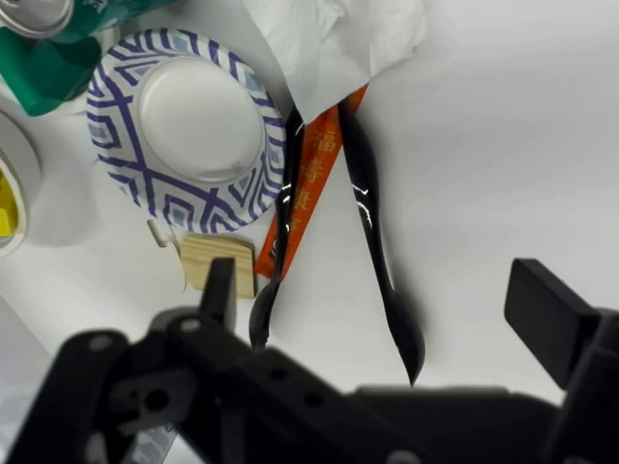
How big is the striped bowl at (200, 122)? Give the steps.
Physical span ≈ 15.1 cm
Opposite edges: (127, 37), (245, 225)
Span in pixels = √((245 − 127)² + (225 − 37)²) = 222 px
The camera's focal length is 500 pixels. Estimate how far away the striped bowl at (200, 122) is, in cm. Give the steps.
Depth = focal length × physical span / span in pixels = 500 × 15.1 / 222 = 34.0 cm
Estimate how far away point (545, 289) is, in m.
0.14
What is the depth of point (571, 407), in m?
0.08
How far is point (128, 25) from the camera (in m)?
0.35
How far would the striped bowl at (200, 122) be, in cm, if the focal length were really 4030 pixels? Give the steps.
Depth = focal length × physical span / span in pixels = 4030 × 15.1 / 222 = 274.1 cm
